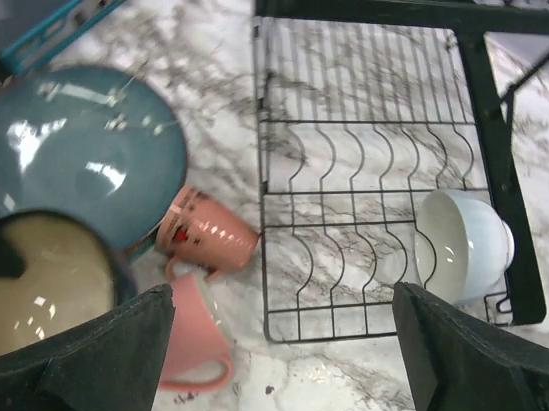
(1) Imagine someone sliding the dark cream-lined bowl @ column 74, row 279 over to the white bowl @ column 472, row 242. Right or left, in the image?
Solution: right
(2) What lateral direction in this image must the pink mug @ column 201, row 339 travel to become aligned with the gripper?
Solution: right
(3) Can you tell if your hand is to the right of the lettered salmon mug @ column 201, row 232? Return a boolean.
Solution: true
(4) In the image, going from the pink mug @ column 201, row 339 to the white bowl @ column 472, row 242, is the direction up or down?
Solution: up
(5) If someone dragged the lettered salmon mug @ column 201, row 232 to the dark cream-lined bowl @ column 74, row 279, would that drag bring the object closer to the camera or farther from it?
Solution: closer
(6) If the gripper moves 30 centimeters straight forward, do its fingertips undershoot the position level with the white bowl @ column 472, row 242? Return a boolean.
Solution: false
